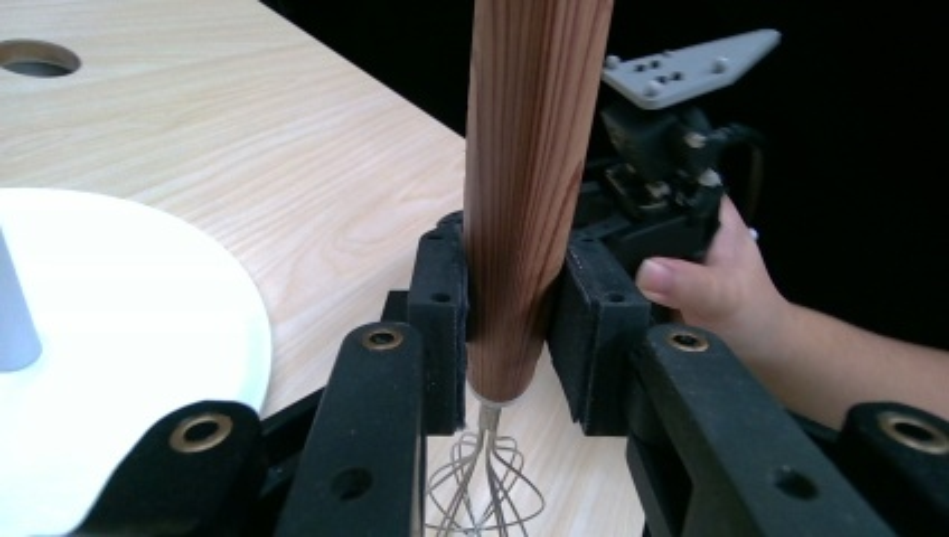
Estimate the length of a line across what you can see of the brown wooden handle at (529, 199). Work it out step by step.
Physical size ~ 2.0 cm
Edge pixels: (463, 194), (574, 203)
Size in the image = sqrt((574 - 463)**2 + (203 - 194)**2) = 111 px
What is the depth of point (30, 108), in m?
0.312
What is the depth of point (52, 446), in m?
0.191
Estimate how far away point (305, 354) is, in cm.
27.3
